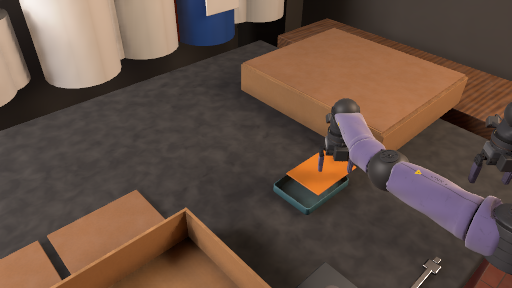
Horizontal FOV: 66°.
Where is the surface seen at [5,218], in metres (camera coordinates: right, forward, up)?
(-0.635, 0.998, -0.189)

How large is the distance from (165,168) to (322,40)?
2.927ft

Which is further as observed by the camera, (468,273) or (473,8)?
(473,8)

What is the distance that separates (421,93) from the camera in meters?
1.310

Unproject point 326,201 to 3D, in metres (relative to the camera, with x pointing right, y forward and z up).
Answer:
(0.192, 1.069, -0.156)

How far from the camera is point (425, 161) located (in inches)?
47.83

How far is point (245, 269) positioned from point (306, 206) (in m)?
0.318

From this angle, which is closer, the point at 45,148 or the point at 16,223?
the point at 16,223

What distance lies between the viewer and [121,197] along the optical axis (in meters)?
1.050

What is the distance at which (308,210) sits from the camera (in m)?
1.013

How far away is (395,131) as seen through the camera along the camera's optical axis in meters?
1.167

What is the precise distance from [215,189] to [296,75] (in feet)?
1.771

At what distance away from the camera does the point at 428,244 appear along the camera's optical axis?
3.147 feet

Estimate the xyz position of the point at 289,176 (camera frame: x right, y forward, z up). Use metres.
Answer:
(0.096, 1.122, -0.093)

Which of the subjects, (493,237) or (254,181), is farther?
(254,181)

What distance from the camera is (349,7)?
2666 mm

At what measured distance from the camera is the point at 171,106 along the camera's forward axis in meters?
1.439

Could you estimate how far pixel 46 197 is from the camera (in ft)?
3.476

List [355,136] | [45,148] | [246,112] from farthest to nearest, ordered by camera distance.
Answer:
1. [246,112]
2. [45,148]
3. [355,136]

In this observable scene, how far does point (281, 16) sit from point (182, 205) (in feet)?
4.919

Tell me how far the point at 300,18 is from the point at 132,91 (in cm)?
136.1

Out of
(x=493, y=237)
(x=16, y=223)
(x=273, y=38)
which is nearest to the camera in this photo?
(x=493, y=237)

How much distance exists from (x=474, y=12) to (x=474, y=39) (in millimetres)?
145
